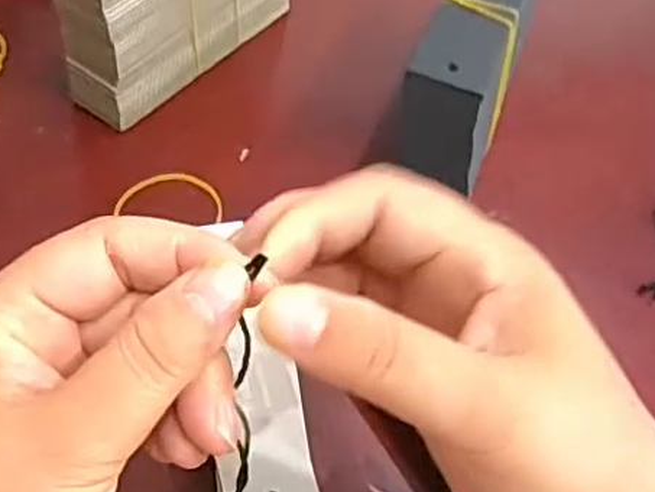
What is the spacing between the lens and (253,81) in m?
0.423

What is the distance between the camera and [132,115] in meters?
0.390

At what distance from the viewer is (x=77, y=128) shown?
389mm

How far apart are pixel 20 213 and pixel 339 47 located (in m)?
0.189

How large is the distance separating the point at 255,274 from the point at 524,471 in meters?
0.074

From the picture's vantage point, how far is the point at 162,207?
1.212 feet

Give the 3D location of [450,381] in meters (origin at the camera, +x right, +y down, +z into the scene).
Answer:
(0.026, 0.030, 0.180)

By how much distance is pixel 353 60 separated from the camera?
433 mm

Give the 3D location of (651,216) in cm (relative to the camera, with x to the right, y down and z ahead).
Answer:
(15.1, -1.2, 40.6)

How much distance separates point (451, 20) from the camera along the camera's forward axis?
0.352 meters

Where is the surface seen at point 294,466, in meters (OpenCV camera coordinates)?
(-0.012, 0.076, 0.278)

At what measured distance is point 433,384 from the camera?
17.9 cm

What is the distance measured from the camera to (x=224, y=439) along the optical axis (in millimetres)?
182

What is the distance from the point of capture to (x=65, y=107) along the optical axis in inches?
15.59

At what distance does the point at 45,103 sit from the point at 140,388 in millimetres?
262

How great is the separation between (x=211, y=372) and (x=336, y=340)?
0.031 m
